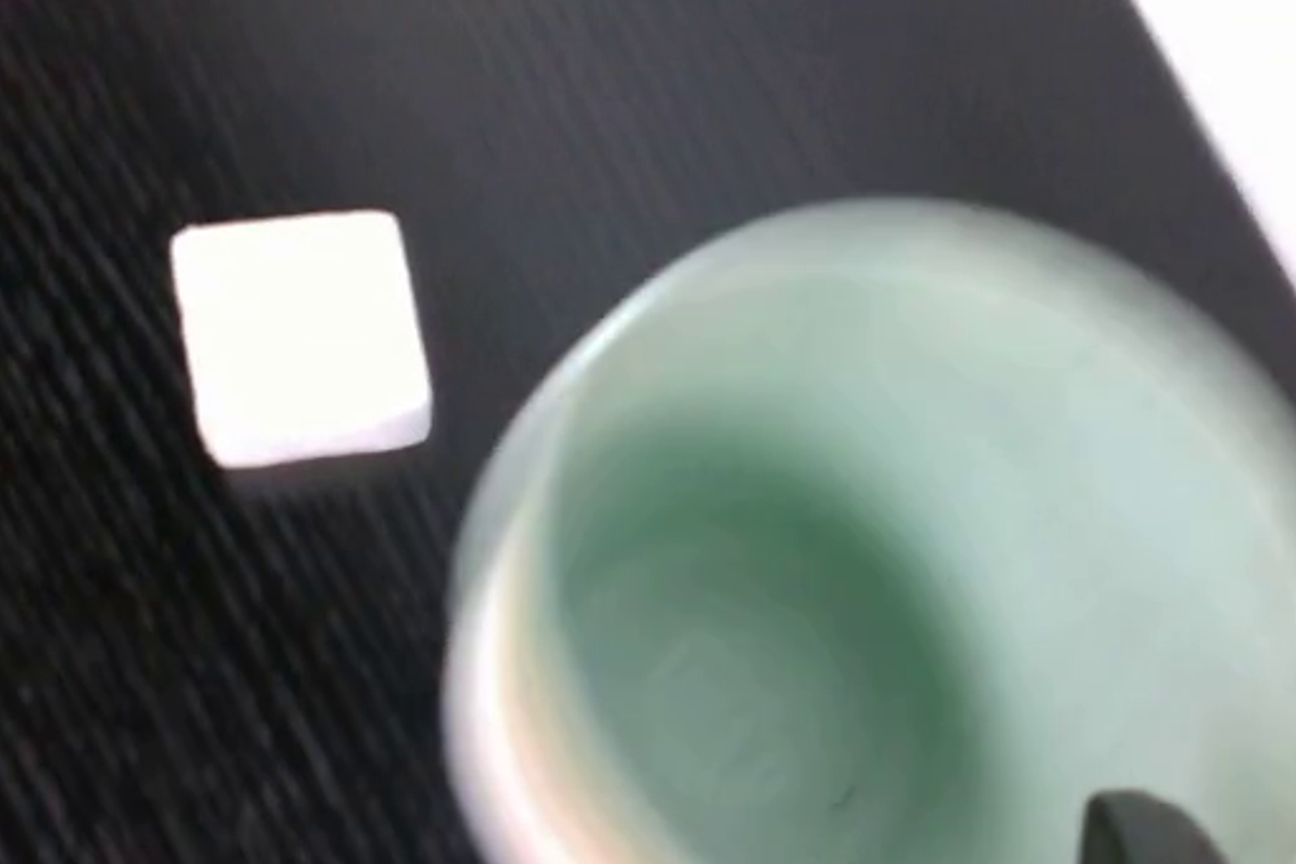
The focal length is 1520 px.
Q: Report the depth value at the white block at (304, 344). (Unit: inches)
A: About 10.5 in
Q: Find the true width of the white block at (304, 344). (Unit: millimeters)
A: About 39 mm
